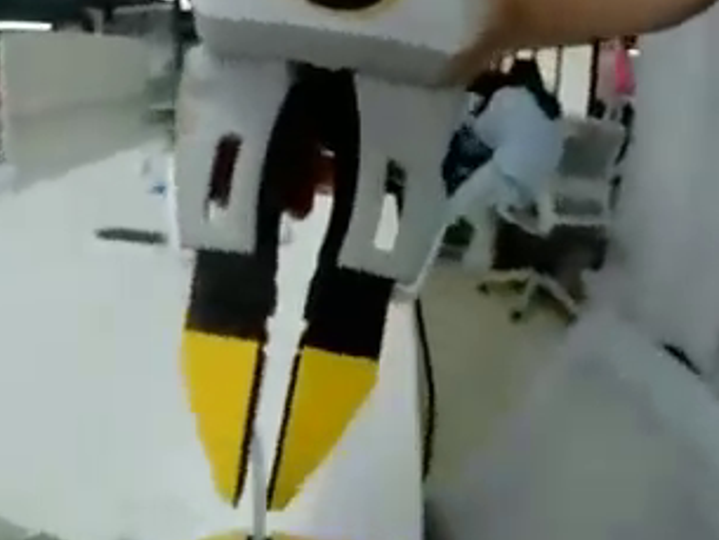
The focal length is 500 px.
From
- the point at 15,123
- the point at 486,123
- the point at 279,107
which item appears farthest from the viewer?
the point at 486,123

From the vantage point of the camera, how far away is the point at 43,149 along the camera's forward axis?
1.018 m

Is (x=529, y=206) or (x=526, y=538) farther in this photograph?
(x=529, y=206)

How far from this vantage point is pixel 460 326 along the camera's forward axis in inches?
98.21

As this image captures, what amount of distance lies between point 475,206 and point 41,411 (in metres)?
2.978

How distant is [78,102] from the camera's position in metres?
1.147

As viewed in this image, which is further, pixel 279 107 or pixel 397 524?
pixel 397 524

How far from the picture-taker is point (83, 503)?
0.248 meters

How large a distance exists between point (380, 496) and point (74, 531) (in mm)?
196

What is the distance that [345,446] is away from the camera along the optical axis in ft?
1.140

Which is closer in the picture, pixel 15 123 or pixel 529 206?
pixel 15 123

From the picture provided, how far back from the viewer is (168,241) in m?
0.687

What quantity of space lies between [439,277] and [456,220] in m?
0.454

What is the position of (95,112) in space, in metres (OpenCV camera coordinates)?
(-0.728, -0.475, 1.243)

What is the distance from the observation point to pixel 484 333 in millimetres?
2449

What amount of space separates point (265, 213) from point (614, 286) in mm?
3031

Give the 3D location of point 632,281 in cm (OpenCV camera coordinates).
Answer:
(157.3, 2.5, 255.1)

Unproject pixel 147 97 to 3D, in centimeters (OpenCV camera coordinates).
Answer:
(-71.6, -62.8, 158.4)

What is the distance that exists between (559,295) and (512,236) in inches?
18.04

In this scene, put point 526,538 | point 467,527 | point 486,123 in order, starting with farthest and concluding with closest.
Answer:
point 486,123, point 467,527, point 526,538

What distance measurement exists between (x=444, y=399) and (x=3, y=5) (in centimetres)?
463.3

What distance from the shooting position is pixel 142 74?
1.517 meters

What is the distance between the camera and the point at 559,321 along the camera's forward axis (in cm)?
272.5
